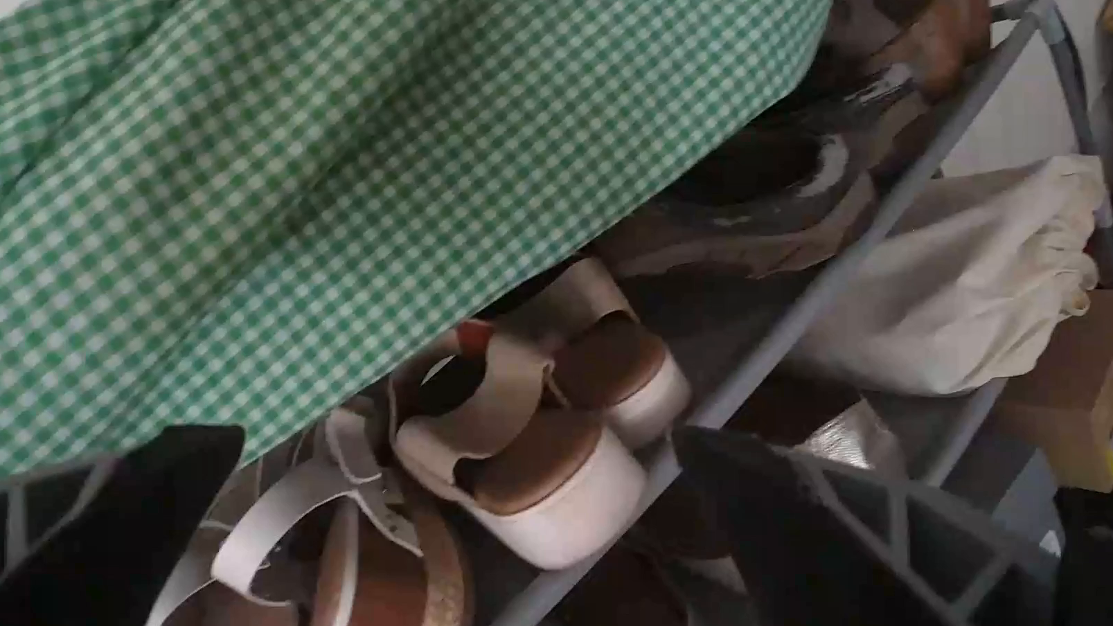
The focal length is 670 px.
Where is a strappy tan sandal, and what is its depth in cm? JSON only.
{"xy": [490, 433], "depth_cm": 31.6}
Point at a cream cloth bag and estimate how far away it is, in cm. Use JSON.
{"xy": [958, 299], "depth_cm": 40.1}
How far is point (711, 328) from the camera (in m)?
0.386
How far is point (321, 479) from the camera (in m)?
0.285
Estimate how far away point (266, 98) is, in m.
0.174
